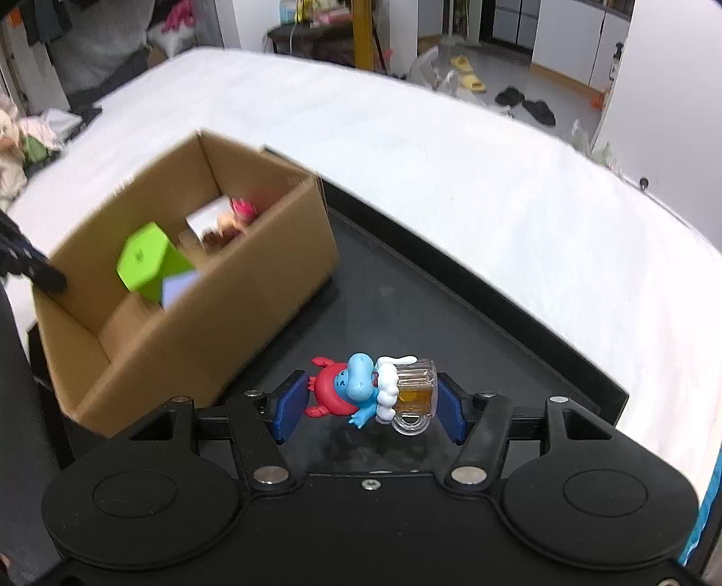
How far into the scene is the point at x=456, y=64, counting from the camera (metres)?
1.710 m.

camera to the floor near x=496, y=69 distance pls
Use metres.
1.776 m.

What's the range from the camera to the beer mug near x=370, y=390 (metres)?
0.124 m.

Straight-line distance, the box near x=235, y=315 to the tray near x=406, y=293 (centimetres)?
12.8 cm.

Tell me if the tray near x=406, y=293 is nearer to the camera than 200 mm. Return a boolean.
False

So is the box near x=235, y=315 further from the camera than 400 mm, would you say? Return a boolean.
False

